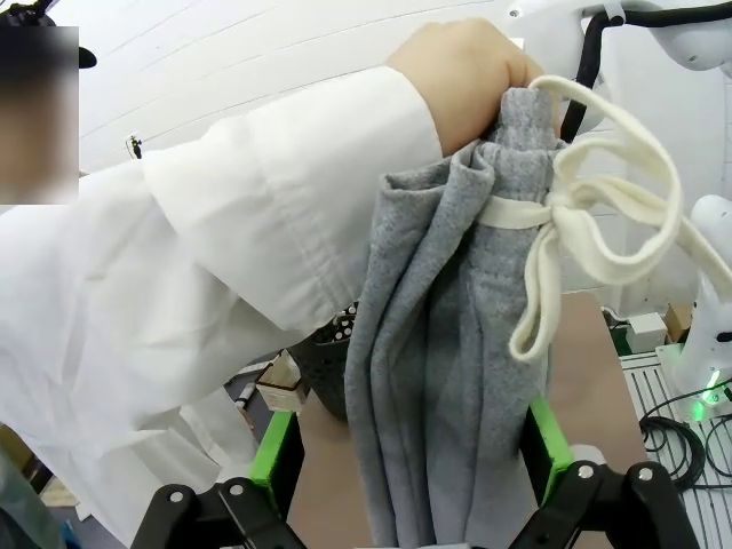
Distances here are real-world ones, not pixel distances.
Operator: I want to know how far the point at (713, 230) is from the point at (233, 41). A rough figure will do. Write numbers in words.
Robot: six feet
Operator: I want the one farther from the camera, the point at (685, 485) or the point at (285, 58).
Robot: the point at (285, 58)
Operator: What's the z-distance of the point at (286, 93) from the camera? A rough figure will do. Write numbers in words.
Robot: five feet
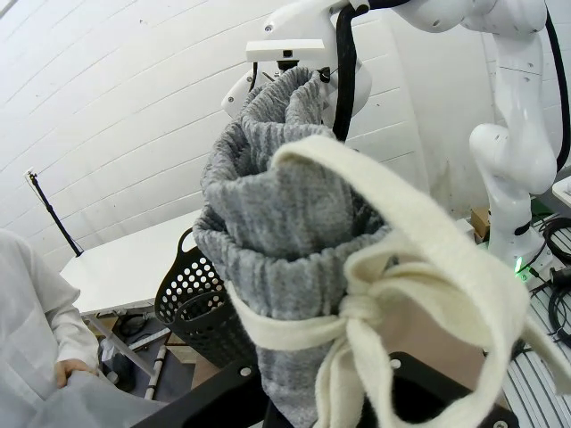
Operator: I want to know how far the point at (163, 354) is from the point at (439, 129). A rough figure will do. Write numbers in words.
Robot: seven feet
Operator: What's the z-distance of the point at (122, 366) from the camera? A rough figure will do. Write numbers in words.
Robot: six feet
